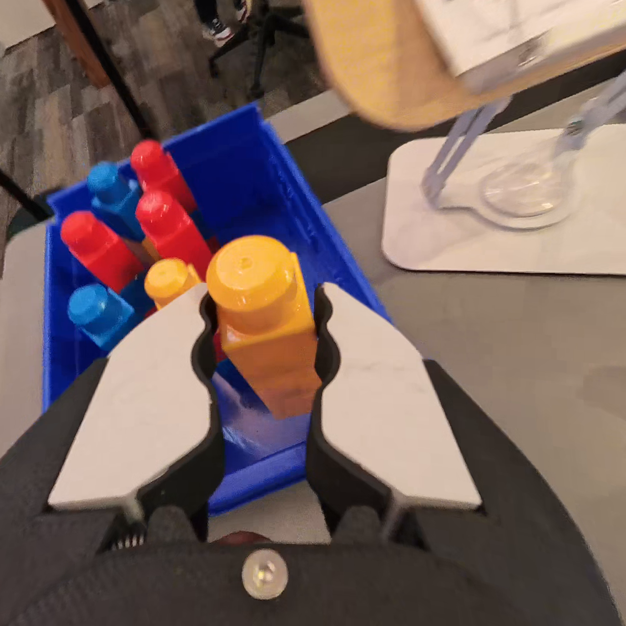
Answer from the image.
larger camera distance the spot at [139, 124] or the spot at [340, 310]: the spot at [139, 124]
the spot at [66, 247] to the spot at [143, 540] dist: 32.0 cm
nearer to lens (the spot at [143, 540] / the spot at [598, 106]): the spot at [143, 540]
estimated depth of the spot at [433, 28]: 17.7 cm
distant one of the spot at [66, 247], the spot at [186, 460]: the spot at [66, 247]
